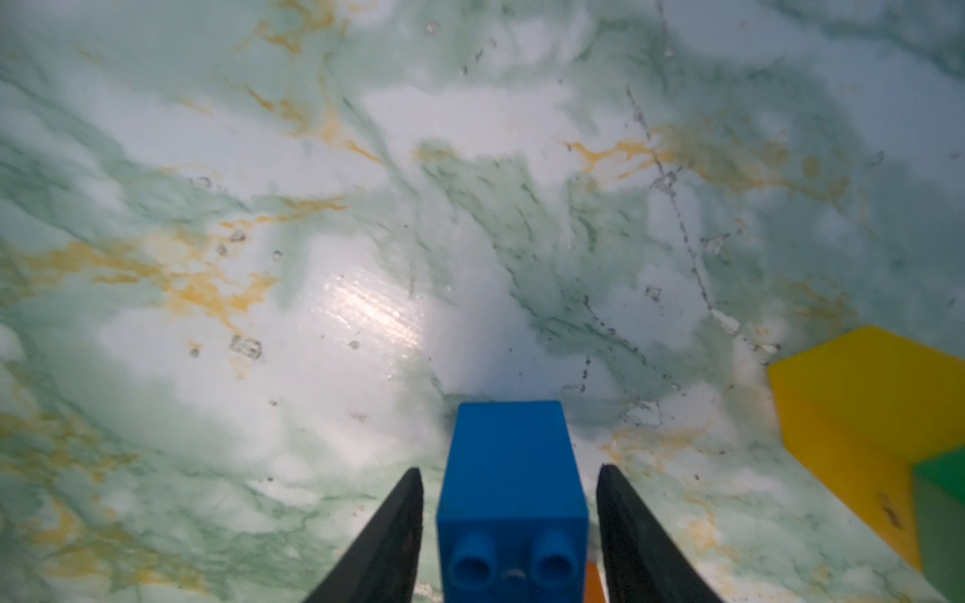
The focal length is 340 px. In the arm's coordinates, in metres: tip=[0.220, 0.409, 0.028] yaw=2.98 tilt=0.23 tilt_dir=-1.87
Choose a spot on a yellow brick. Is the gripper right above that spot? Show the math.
Yellow brick: pixel (869, 396)
Where the gripper would land: (503, 487)
Offset right in the image: about 0.091 m
Offset up in the image: about 0.029 m
Image right, in the arm's axes = (cos(yaw), sin(yaw)) = (cos(2.98), sin(2.98)) = (-0.987, 0.161)
Image up, in the arm's axes = (-sin(yaw), cos(yaw)) = (-0.161, -0.987)
Move = offset right * image right + offset up * image up = 0.091 * (-0.987, 0.161) + 0.029 * (-0.161, -0.987) = (-0.094, -0.014) m
Target = tip + move = (0.220, 0.409) + (-0.094, -0.014) = (0.126, 0.395) m
Length of the move = sqrt((-0.094)^2 + (-0.014)^2) = 0.095 m
Lined up (within 0.02 m)? 0.095 >= 0.02, so no
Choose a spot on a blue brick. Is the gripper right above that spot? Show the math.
Blue brick: pixel (510, 518)
Where the gripper would land: (503, 487)
Offset right in the image: about 0.001 m
Offset up in the image: about 0.013 m (as if seen from straight overhead; perspective puts the point's pixel below the landing spot)
Image right, in the arm's axes = (cos(yaw), sin(yaw)) = (cos(2.98), sin(2.98)) = (-0.987, 0.161)
Image up, in the arm's axes = (-sin(yaw), cos(yaw)) = (-0.161, -0.987)
Move = offset right * image right + offset up * image up = 0.001 * (-0.987, 0.161) + 0.013 * (-0.161, -0.987) = (-0.003, -0.013) m
Target = tip + move = (0.220, 0.409) + (-0.003, -0.013) = (0.217, 0.396) m
Length of the move = sqrt((-0.003)^2 + (-0.013)^2) = 0.013 m
Lined up (within 0.02 m)? 0.013 < 0.02, so yes
